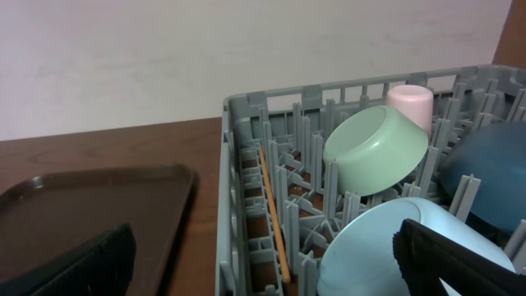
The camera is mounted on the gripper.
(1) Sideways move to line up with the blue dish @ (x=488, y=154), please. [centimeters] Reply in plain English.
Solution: The lateral offset of the blue dish @ (x=488, y=154) from the gripper fingertips is 21.2 cm right.
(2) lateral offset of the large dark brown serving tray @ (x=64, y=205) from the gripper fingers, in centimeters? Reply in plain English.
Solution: The off-center distance of the large dark brown serving tray @ (x=64, y=205) from the gripper centerline is 30.5 cm left.
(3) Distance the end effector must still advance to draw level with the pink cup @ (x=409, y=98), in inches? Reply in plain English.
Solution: The approach-axis offset between the TCP and the pink cup @ (x=409, y=98) is 10.9 in.
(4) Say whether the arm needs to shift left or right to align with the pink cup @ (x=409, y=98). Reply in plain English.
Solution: To center on the pink cup @ (x=409, y=98), the arm must translate right.
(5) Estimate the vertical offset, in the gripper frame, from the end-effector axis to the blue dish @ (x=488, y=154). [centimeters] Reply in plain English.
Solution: The up/down move of the end effector in its own frame that lines it up with the blue dish @ (x=488, y=154) is 3.8 cm down.
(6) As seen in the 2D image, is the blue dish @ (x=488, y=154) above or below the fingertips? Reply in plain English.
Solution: In the 2D image, the blue dish @ (x=488, y=154) is above the fingertips.
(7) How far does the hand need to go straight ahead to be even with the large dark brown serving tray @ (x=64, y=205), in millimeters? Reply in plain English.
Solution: Looking down the gripper's axis, the fingertips are behind the large dark brown serving tray @ (x=64, y=205) by 259 mm.
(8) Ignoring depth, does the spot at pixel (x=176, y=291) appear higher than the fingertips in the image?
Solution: No.
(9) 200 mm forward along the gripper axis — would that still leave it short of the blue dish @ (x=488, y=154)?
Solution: No
